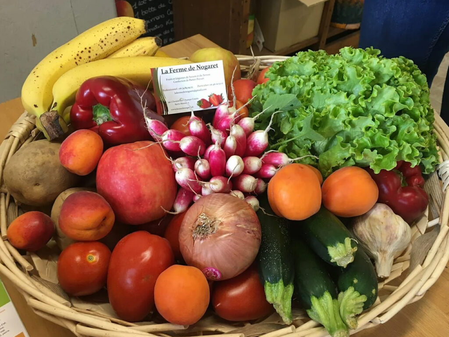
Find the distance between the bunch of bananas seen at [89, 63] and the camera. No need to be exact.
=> That's 0.67 metres.
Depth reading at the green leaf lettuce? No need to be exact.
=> I'd say 0.58 metres.
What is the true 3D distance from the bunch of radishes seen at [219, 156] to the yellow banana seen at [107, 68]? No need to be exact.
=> Around 0.21 metres, point to point.
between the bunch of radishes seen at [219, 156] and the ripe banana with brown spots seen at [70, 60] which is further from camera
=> The ripe banana with brown spots is the farther one.
